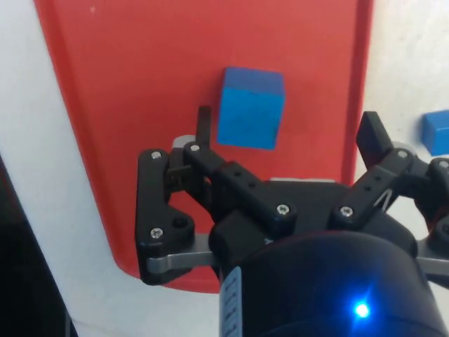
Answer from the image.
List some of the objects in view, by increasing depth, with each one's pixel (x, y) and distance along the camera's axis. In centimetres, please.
1. blue cube: [252, 102]; 30.7 cm
2. red tray: [134, 76]; 37.4 cm

